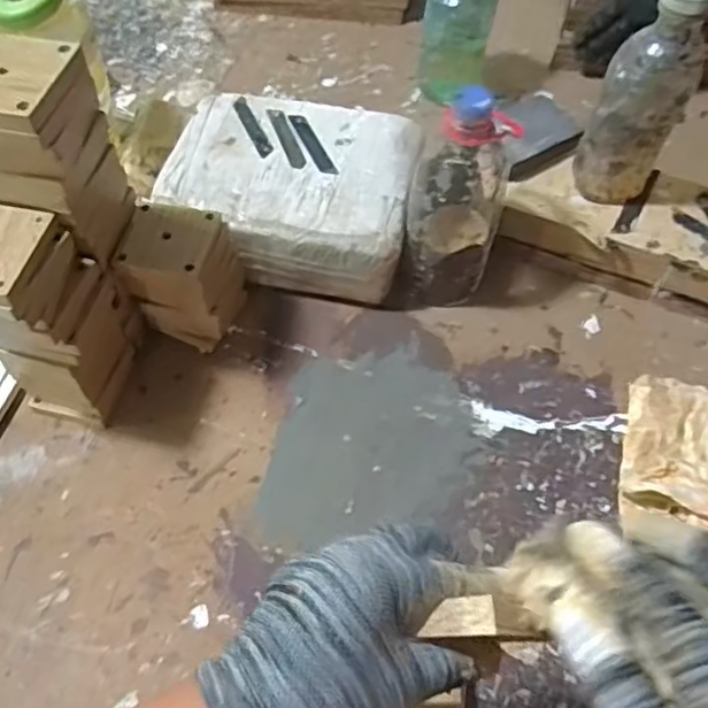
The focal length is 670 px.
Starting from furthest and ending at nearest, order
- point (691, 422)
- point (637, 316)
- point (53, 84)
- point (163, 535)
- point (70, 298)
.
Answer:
point (637, 316) > point (691, 422) > point (163, 535) > point (70, 298) > point (53, 84)

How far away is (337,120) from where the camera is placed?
73.5cm

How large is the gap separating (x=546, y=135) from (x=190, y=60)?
0.509 m

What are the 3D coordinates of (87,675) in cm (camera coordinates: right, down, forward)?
(-21.3, 25.6, 50.9)

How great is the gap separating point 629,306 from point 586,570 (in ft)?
1.683

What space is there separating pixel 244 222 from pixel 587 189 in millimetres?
353

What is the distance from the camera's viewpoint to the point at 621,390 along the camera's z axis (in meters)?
0.694

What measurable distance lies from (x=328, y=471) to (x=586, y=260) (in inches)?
13.84

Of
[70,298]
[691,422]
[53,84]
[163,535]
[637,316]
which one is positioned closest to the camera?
[53,84]

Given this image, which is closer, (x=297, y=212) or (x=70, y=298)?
(x=70, y=298)

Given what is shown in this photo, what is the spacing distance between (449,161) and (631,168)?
0.651ft

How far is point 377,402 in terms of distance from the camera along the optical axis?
2.214 feet

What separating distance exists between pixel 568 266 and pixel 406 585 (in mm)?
543

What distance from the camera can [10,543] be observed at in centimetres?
56.3

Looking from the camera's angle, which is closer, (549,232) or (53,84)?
(53,84)

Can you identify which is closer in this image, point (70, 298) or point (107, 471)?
point (70, 298)

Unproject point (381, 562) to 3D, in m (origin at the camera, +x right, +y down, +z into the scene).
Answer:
(0.010, 0.092, 0.297)

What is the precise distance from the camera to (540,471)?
64.9cm

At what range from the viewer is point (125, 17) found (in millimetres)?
963

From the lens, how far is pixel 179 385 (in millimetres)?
668

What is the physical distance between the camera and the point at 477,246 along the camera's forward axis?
66.8cm

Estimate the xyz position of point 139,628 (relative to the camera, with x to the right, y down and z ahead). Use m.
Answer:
(-0.179, 0.227, 0.535)

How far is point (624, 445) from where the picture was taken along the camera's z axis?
657 mm
